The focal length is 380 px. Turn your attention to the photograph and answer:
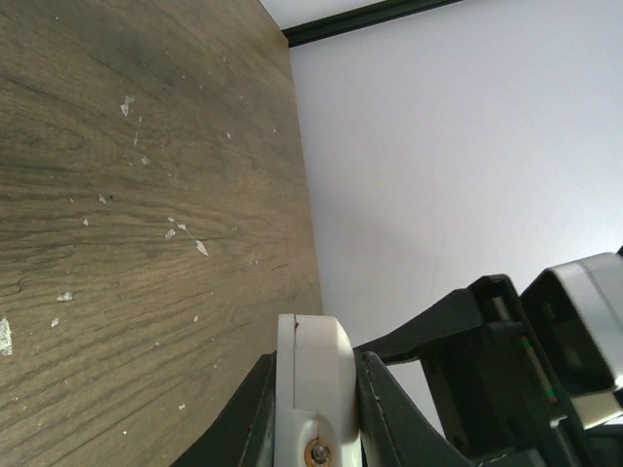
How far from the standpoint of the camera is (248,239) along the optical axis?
495mm

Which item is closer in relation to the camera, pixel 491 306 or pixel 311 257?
pixel 491 306

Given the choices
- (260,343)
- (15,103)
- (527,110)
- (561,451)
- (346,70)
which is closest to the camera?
(561,451)

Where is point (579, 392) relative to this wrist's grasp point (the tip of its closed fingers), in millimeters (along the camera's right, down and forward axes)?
(96, 22, 43)

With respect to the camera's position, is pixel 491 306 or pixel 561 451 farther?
pixel 491 306

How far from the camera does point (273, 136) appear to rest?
2.066 ft

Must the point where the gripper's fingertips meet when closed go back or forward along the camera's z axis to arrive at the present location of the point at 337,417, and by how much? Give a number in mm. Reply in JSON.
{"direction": "back", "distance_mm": 27}

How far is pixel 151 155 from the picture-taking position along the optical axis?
1.092ft

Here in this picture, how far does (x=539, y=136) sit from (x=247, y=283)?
615 mm

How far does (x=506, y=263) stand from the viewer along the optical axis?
739 mm

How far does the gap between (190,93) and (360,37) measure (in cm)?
52.7

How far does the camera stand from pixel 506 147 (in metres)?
0.731

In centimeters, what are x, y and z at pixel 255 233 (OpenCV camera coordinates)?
(-8.1, -0.4, 51.7)

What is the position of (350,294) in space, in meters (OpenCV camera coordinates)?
(0.076, 0.123, 0.818)

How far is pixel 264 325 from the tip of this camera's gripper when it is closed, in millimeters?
427

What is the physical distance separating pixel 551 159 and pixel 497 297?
0.648 meters

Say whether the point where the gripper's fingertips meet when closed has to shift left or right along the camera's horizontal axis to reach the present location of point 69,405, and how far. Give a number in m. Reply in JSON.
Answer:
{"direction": "left", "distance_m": 0.150}

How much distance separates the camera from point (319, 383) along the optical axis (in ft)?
0.229

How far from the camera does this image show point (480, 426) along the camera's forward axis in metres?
0.185

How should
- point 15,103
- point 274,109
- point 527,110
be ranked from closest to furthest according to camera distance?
1. point 15,103
2. point 274,109
3. point 527,110

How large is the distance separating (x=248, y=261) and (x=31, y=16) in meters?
0.315

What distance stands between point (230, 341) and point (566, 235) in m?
0.645

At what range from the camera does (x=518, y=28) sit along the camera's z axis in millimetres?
719

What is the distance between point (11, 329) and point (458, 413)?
0.793 feet

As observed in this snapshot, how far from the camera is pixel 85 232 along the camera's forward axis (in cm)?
25.7

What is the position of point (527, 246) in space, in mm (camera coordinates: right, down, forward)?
(407, 19, 728)
